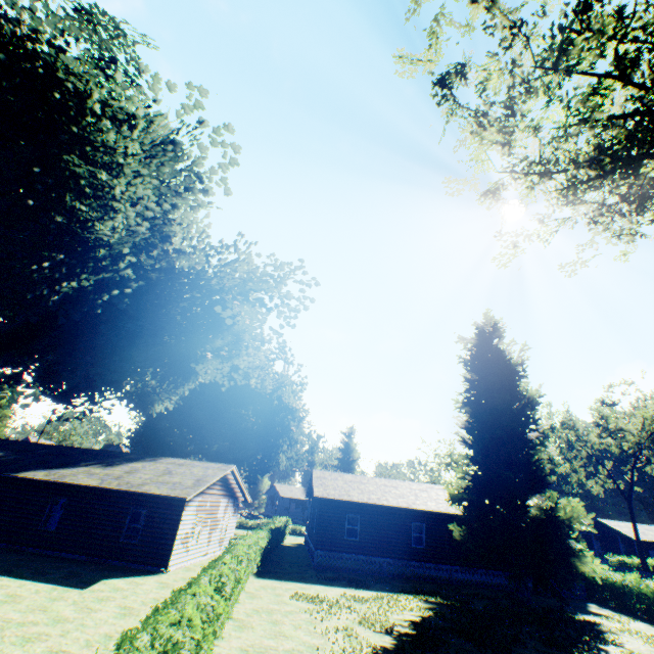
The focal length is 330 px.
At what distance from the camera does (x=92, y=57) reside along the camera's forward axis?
14.4m

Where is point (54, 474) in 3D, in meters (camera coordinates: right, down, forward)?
(-16.01, 8.68, 19.22)

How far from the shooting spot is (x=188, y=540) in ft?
62.6

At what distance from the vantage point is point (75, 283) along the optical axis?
12430mm

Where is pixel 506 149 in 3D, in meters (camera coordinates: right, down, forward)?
(7.42, -7.33, 13.52)

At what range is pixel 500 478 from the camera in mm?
22766

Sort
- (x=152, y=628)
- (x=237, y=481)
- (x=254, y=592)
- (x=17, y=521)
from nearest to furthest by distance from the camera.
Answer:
(x=152, y=628)
(x=254, y=592)
(x=17, y=521)
(x=237, y=481)

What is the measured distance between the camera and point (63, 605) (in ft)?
37.5

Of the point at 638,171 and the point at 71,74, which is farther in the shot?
the point at 71,74

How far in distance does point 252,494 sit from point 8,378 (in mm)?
66351

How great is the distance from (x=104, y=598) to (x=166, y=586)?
10.0 ft

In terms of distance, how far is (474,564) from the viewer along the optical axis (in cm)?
2403

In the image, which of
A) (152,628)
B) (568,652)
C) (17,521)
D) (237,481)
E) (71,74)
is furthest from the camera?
(237,481)

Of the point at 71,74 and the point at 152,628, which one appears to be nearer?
the point at 152,628

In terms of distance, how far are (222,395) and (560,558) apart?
3119cm

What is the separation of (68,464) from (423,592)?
23.8 meters

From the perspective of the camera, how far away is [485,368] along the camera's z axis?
1044 inches

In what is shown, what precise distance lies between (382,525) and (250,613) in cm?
1422

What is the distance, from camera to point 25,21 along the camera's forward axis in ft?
49.0

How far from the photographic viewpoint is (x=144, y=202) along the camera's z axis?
508 inches

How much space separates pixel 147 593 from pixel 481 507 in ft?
68.0

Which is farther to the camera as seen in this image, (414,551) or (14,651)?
(414,551)

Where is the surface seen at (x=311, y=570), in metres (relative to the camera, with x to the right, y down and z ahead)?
(-1.07, 16.50, 22.14)
